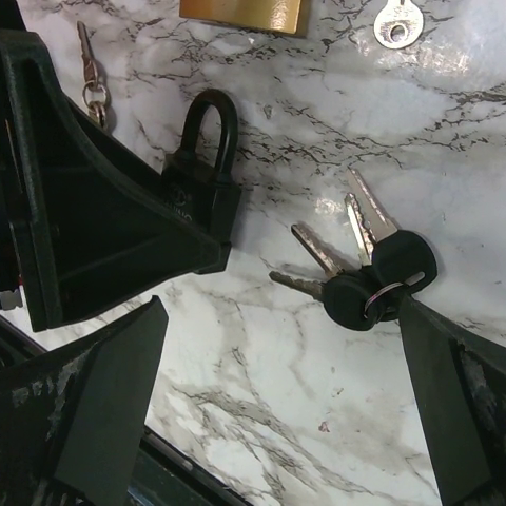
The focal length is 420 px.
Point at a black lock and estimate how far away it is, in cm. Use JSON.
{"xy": [201, 190], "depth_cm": 20.8}
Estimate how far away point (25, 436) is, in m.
0.073
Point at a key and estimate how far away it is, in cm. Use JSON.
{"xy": [400, 21], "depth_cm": 16.4}
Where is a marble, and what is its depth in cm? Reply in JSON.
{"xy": [487, 132], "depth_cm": 16.1}
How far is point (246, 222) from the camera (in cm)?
23.2
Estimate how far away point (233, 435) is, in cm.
29.4
